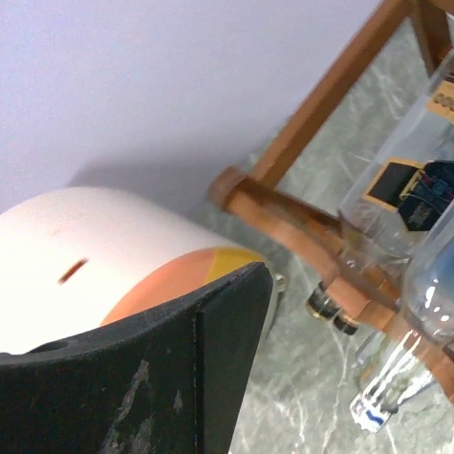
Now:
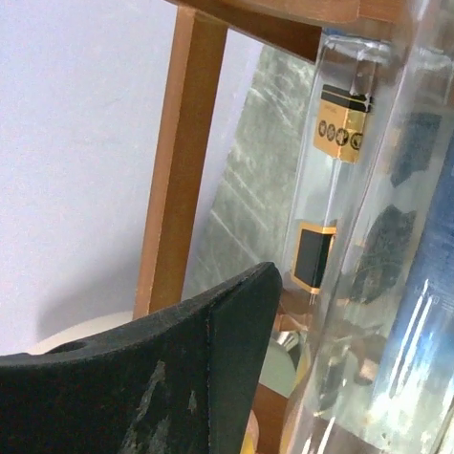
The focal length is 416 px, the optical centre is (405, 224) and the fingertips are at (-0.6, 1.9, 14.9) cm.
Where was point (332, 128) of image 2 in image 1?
[448, 99]
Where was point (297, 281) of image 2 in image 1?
[371, 199]
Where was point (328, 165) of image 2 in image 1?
[434, 122]
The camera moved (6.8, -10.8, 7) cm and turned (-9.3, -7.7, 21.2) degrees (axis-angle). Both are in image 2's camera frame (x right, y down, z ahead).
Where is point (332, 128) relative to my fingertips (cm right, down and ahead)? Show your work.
Same point in image 1: (448, 99)
Lens distortion: small
Without the rotation = (448, 99) rotated by (9.3, 7.7, -21.2) degrees = (443, 1)
Disparity in y = 1 - 128 = -127 px
Pixels from centre = 1 - 224 = -223 px
Depth = (focal length × move down - pixels from centre × move ahead) / disparity = (416 × (-10.8) - (-223) × 7) / (-127) = (-4492.8 - (-1561)) / (-127) = -2931.8 / (-127) = 23.1 cm
Right of the camera = (x - centre x) × depth / focal length = (332 - 405) × 23.1 / 416 = -4.1 cm
Down from the camera = (y - centre y) × depth / focal length = (128 - 224) × 23.1 / 416 = -5.3 cm
From the fingertips = (right, down, depth) - fingertips = (-4.1, -5.3, 23.1) - (-0.6, 1.9, 14.9) = (-3.5, -7.2, 8.2) cm
Between the fingers? no
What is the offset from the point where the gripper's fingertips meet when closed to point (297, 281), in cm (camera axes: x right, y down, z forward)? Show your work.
Same point in image 1: (371, 199)
Lens distortion: small
Without the rotation = (371, 199) rotated by (9.3, 7.7, -21.2) degrees = (406, 136)
Disparity in y = 136 - 281 = -145 px
Pixels from centre = 136 - 224 = -88 px
Depth = (focal length × move down - pixels from centre × move ahead) / disparity = (416 × (-10.8) - (-88) × 7) / (-145) = (-4492.8 - (-616)) / (-145) = -3876.8 / (-145) = 26.7 cm
Right of the camera = (x - centre x) × depth / focal length = (297 - 405) × 26.7 / 416 = -6.9 cm
Down from the camera = (y - centre y) × depth / focal length = (281 - 224) × 26.7 / 416 = 3.7 cm
From the fingertips = (right, down, depth) - fingertips = (-6.9, 3.7, 26.7) - (-0.6, 1.9, 14.9) = (-6.3, 1.8, 11.8) cm
Between the fingers? no
